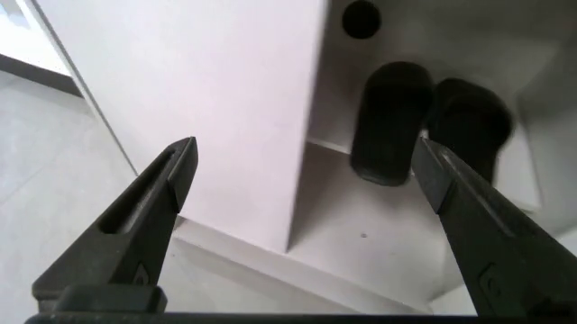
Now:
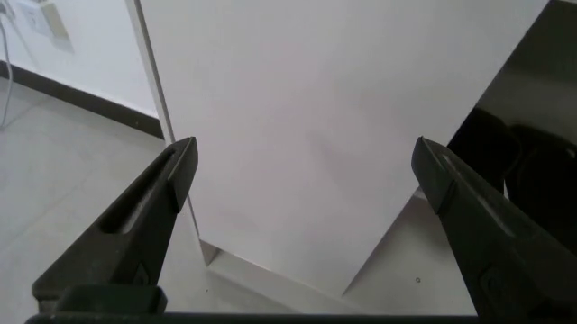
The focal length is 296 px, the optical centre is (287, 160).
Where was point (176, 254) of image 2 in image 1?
hidden
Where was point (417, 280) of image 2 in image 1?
[363, 235]
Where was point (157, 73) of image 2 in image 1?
[57, 36]
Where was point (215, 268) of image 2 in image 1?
[180, 235]
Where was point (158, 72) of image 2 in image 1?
[57, 35]
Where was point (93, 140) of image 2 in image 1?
[63, 121]
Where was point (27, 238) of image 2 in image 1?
[1, 215]
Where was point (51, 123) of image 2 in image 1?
[22, 106]
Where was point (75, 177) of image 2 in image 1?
[46, 157]
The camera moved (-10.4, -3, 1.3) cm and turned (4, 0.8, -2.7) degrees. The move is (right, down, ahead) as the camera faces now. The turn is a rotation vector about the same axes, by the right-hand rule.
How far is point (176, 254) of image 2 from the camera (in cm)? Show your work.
Match in image 1: hidden, so can't triangulate
Estimated depth ≈ 65.1 cm
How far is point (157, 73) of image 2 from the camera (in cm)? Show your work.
Match in image 1: (57, 36)
Lens distortion: small
Corrected for the turn = (57, 36) rotated by (-4, -0.8, 2.7) degrees = (62, 48)
Disparity in x = 62 - 157 = -95 px
Pixels from centre = 62 - 287 = -225 px
Depth = (focal length · move right - pixels from centre · move ahead) / disparity = (296 · (-10.4) - (-225) · 1.3) / (-95) = (-3078.4 - (-292.5)) / (-95) = -2785.9 / (-95) = 29.3 cm
